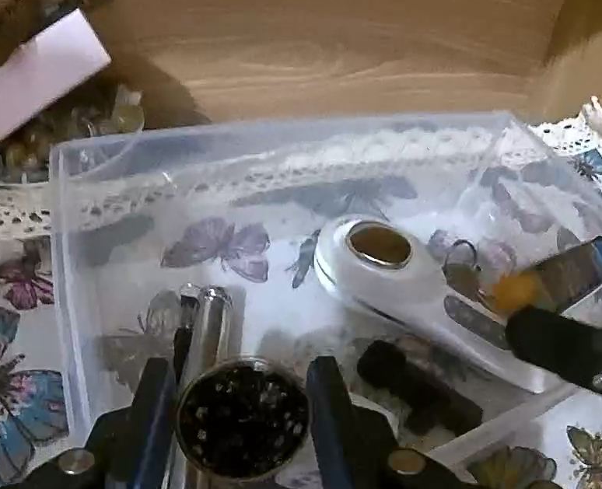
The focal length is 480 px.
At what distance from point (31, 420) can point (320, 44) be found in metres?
0.309

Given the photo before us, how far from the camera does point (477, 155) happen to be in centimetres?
28.8

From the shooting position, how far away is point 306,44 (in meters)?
0.332

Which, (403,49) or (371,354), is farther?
(403,49)

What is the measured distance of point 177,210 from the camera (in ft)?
0.849

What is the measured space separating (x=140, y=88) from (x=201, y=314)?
183 millimetres

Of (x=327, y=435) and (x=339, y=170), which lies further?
(x=339, y=170)

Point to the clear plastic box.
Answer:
(211, 144)

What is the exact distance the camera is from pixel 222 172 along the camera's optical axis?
9.46 inches

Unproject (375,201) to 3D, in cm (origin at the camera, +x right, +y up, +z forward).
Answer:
(4.7, 2.7, 29.9)

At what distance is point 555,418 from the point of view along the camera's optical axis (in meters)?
0.206

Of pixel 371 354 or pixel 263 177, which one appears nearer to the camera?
pixel 371 354

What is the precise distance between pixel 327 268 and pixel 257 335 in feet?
0.143

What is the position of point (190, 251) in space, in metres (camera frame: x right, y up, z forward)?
(-0.057, -0.004, 0.243)

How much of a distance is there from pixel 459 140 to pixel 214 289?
0.552 ft

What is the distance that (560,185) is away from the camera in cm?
24.0

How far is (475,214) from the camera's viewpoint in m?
0.307

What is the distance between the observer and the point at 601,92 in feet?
1.248
